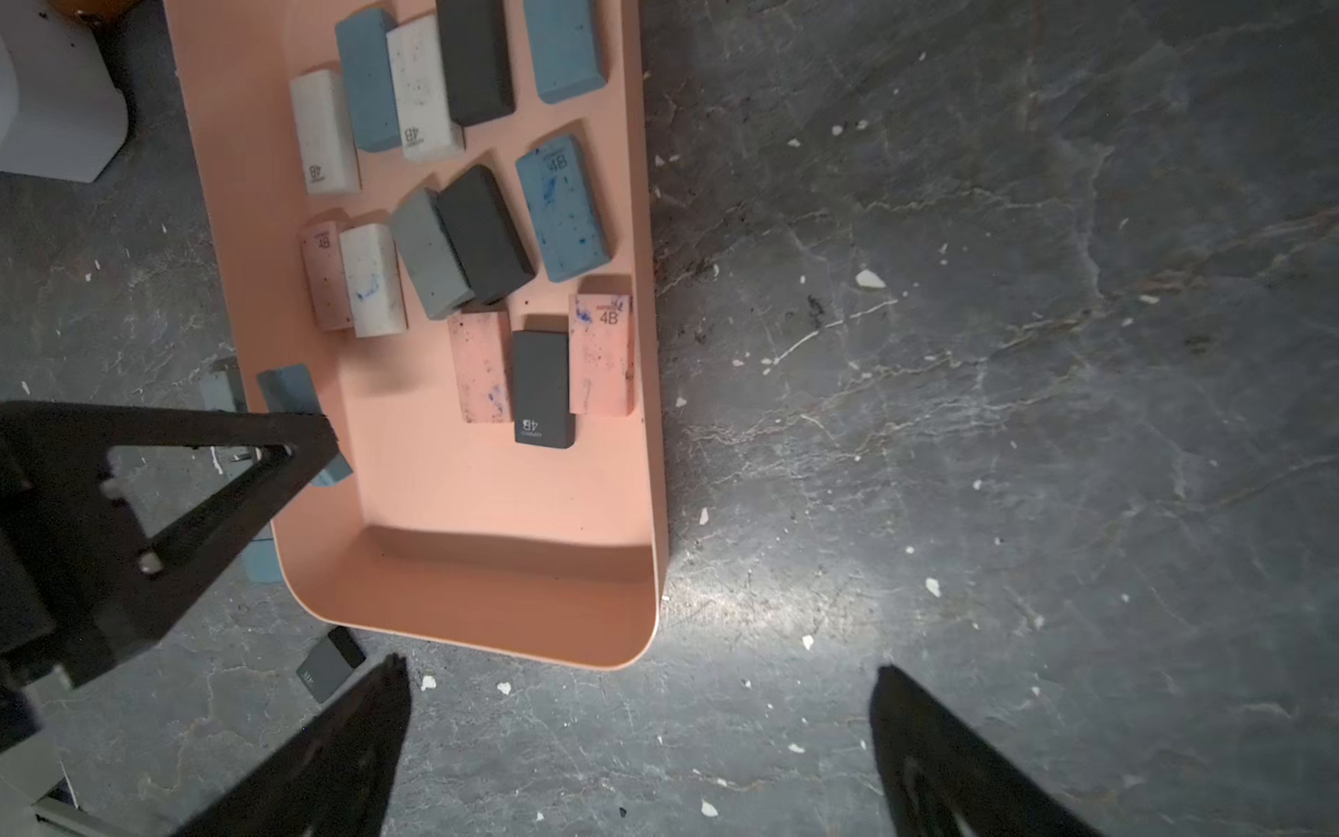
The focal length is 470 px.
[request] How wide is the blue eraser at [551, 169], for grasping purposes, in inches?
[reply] roughly 1.0 inches
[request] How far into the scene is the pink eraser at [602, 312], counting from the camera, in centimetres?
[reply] Roughly 18.1 centimetres.
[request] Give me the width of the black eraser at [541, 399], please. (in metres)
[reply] roughly 0.025 metres
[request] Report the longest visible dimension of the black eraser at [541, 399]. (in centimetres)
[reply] 4.4 centimetres or so.
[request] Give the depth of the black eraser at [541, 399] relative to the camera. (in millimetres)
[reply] It's roughly 196 millimetres from the lens.
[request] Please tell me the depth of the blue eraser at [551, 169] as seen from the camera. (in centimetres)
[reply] The camera is 17.7 centimetres from the blue eraser at [551, 169].
